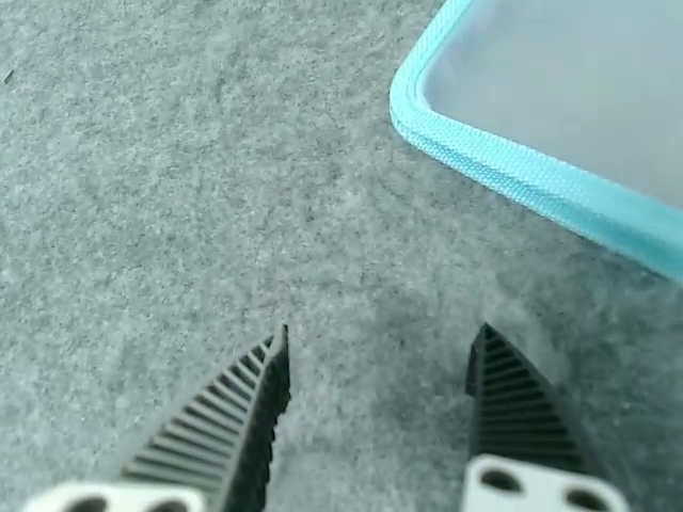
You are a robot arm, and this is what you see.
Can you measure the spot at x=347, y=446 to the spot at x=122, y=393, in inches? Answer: Around 4 in
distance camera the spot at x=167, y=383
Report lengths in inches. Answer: Around 7 in
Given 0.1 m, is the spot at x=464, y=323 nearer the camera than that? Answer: No
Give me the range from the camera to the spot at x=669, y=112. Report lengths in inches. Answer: Around 6 in
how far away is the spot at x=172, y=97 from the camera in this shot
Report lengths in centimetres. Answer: Around 24 cm
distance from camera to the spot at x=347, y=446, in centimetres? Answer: Around 16 cm
